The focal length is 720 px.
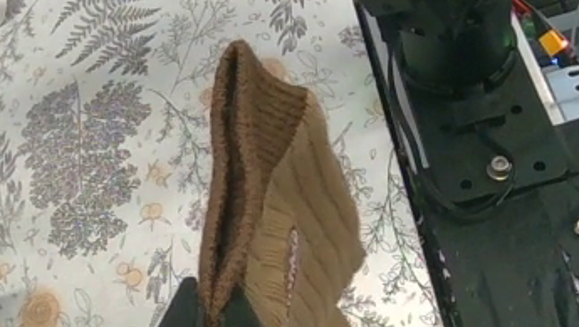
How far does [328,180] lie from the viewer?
0.558ft

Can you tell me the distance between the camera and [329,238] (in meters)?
0.178

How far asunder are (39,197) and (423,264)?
271 mm

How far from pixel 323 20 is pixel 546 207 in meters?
0.207

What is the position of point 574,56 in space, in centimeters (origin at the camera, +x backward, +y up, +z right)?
(-45.6, 6.4, 17.1)

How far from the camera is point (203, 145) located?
1.603 feet

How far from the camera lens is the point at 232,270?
133mm

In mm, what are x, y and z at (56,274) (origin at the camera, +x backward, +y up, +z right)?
(-462, -73, -155)

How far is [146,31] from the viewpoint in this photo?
56.0 cm

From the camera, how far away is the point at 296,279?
0.162m

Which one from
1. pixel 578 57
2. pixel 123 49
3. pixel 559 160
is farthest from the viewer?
pixel 123 49

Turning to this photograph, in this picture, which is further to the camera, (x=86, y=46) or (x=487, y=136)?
(x=86, y=46)

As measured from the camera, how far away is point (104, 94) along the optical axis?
0.536 metres

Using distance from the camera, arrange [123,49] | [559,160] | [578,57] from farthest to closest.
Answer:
[123,49] > [578,57] > [559,160]

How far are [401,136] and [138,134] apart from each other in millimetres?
184

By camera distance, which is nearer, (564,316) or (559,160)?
(564,316)

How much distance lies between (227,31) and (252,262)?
41.7 cm

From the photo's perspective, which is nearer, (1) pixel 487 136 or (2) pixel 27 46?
(1) pixel 487 136

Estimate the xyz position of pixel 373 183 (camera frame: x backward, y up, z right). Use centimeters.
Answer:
(-44.2, -1.3, 4.9)

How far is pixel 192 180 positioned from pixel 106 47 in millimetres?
156

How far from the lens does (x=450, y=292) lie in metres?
0.395

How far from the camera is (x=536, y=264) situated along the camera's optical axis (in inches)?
15.32

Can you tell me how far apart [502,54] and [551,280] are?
134 millimetres
